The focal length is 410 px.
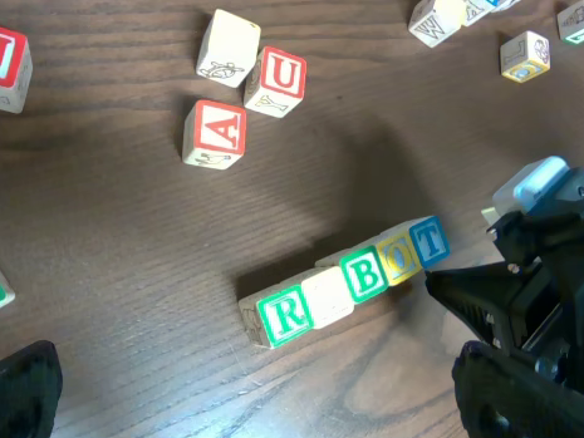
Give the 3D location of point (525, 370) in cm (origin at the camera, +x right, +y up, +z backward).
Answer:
(4.4, -2.9, -8.1)

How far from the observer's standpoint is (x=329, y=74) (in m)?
0.32

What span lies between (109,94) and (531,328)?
273mm

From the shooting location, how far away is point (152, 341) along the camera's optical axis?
0.731 feet

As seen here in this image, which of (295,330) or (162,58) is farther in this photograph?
(162,58)

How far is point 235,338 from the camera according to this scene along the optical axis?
0.25m

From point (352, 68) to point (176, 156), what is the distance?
6.41 inches

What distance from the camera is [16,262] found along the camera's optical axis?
198 mm

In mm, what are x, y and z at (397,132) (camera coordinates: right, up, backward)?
(84, 70, -337)

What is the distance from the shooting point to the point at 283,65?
0.26 metres

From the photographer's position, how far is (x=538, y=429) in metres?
0.07

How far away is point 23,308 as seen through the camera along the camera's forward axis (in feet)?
0.64

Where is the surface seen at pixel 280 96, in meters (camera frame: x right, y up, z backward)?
(-0.008, 0.077, -0.257)

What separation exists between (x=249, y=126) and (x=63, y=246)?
5.46 inches

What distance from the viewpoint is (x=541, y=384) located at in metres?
0.07

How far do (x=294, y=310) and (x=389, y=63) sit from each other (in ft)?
0.75

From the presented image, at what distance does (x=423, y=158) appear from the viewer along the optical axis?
0.35 m

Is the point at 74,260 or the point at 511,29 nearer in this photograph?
the point at 74,260

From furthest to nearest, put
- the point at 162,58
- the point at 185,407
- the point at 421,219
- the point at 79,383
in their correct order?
the point at 421,219, the point at 162,58, the point at 185,407, the point at 79,383

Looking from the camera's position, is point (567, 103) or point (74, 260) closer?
point (74, 260)

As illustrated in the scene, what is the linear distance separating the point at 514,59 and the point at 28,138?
0.41 m

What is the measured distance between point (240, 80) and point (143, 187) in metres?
0.10

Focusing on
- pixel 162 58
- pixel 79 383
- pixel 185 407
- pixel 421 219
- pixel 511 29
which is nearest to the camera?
pixel 79 383
